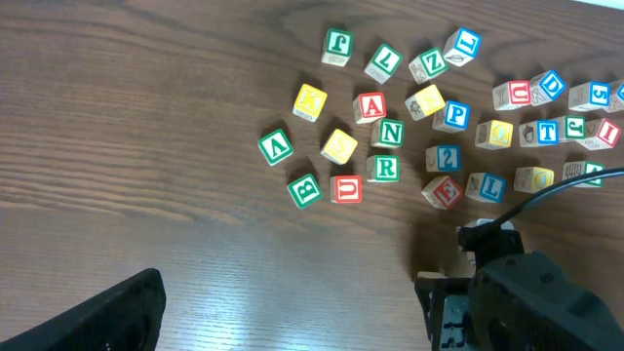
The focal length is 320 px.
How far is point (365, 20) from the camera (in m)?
0.40
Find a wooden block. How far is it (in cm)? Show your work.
Position in the image: (338, 147)
Edge pixels: (331, 160), (347, 135)
Span in the image = sqrt((347 - 331)**2 + (160 - 135)**2) = 30 px
True span ~ 3.4 cm
Distance = focal length * true span / span in the image = 320 * 3.4 / 30 = 36.3 cm
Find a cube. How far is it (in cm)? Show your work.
Position in the image: (462, 45)
Edge pixels: (446, 41), (477, 54)
Span in the image = sqrt((477 - 446)**2 + (54 - 41)**2) = 34 px
True span ~ 4.0 cm
Distance = focal length * true span / span in the image = 320 * 4.0 / 34 = 37.6 cm
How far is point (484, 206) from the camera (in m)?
0.42
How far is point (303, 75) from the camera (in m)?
0.39
